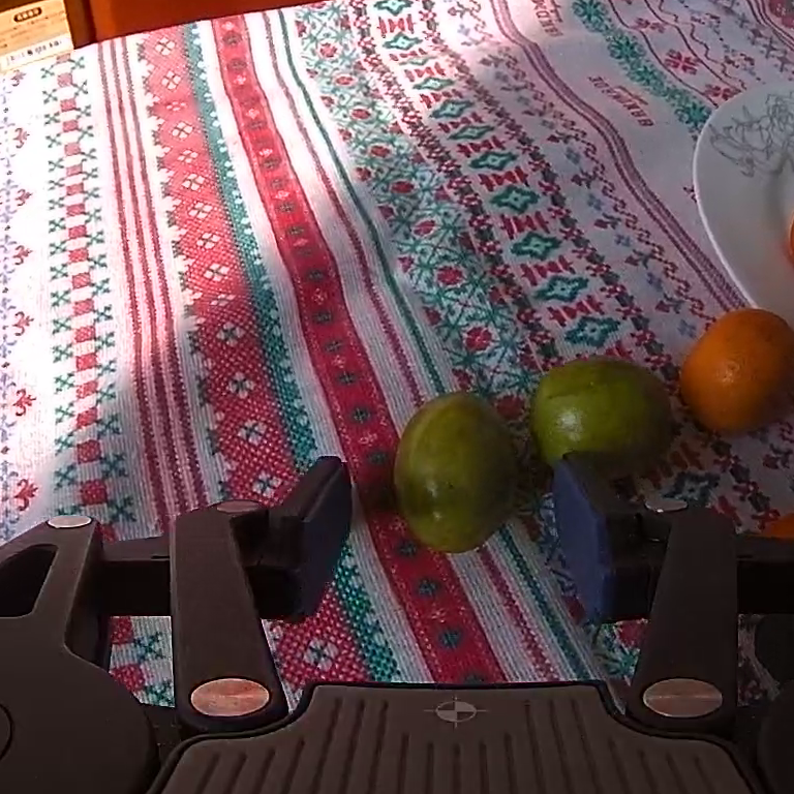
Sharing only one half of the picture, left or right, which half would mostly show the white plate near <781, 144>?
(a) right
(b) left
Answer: (a) right
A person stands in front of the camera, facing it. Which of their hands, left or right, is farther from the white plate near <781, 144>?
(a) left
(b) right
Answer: (b) right
